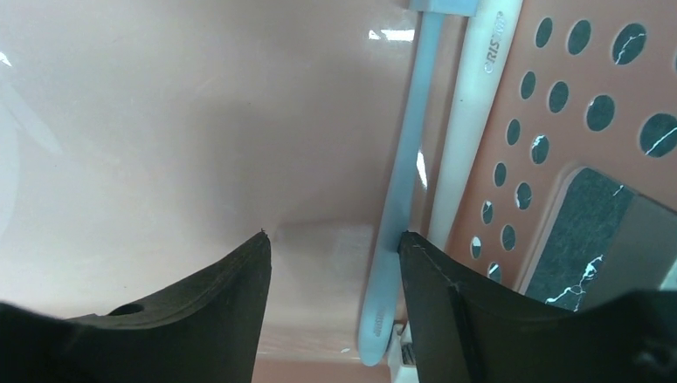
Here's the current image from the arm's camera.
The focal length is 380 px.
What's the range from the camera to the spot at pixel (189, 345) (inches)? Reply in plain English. Seen from the camera, the spot at pixel (189, 345) lies at a depth of 2.6 inches.
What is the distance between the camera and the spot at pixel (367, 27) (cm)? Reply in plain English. The spot at pixel (367, 27) is at a depth of 12.1 centimetres.
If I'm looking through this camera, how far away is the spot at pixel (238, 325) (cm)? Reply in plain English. The spot at pixel (238, 325) has a depth from the camera of 9.8 centimetres.
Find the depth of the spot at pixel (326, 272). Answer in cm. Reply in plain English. The z-distance from the camera to the spot at pixel (326, 272) is 16.5 centimetres.
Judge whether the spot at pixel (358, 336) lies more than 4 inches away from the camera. Yep.
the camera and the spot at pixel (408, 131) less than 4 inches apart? Nope.
